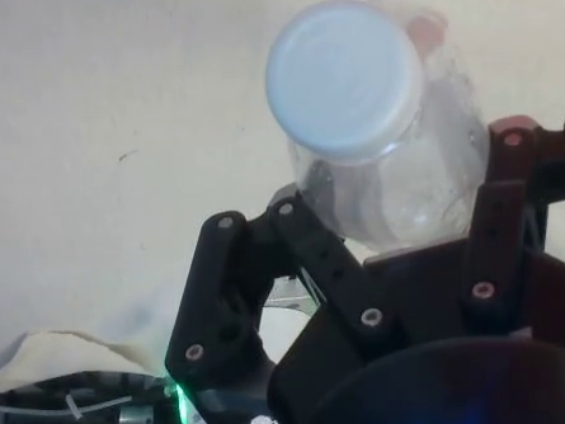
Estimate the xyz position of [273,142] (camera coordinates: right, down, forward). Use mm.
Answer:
(-6, -48, 540)

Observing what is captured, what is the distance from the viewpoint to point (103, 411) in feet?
2.76

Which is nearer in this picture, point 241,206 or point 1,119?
point 1,119

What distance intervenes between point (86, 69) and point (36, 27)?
0.04 m

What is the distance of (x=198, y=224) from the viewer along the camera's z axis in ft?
2.01

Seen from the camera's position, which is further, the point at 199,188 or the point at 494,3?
the point at 199,188

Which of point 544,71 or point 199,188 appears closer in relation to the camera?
point 544,71

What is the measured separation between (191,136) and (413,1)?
0.553 feet

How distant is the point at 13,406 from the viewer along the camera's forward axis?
814 mm

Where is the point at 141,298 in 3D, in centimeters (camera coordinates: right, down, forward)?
(-12.6, 7.8, 69.6)

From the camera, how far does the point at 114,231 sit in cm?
60.3

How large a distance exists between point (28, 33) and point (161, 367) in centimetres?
41.0

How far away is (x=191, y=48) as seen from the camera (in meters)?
0.45

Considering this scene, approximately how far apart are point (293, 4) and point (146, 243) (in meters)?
0.26

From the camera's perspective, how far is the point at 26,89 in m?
0.46

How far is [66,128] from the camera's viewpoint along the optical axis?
492 mm

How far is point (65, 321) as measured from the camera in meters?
0.72
